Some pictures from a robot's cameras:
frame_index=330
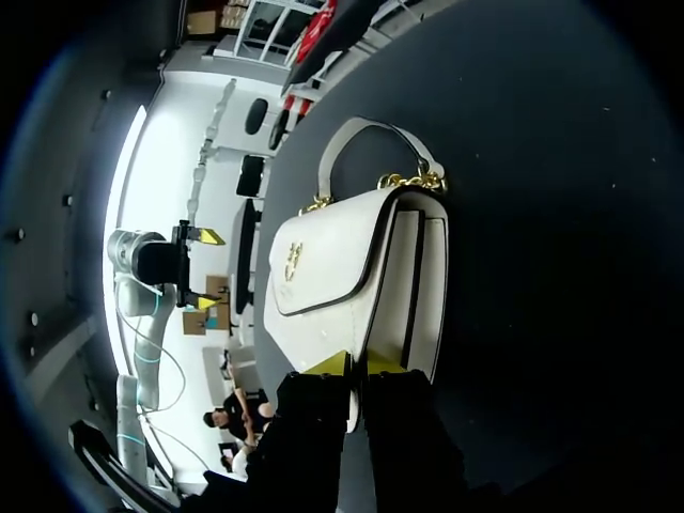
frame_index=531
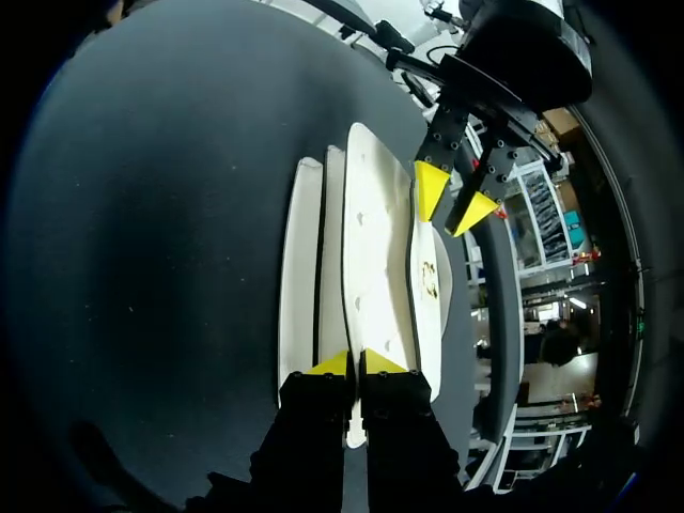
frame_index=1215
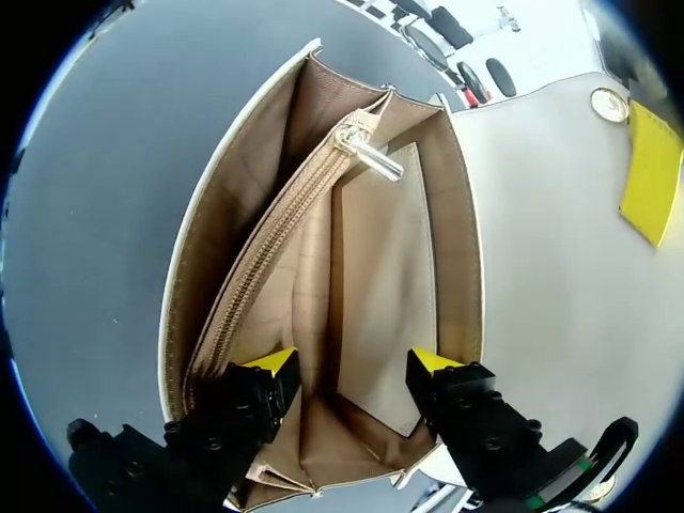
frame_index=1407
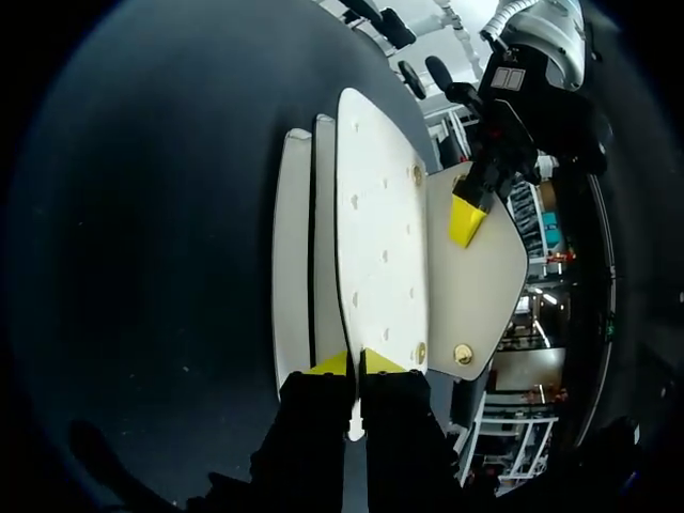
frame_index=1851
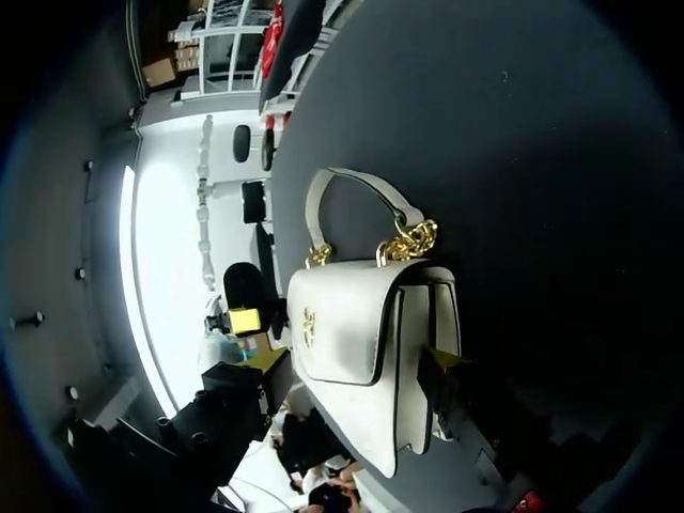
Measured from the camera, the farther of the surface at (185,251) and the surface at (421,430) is the surface at (185,251).
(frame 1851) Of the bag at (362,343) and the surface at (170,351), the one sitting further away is the surface at (170,351).
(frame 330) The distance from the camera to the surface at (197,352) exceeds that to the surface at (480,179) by 216 cm.
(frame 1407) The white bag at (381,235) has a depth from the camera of 13 cm.
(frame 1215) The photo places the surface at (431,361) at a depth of 9 cm.
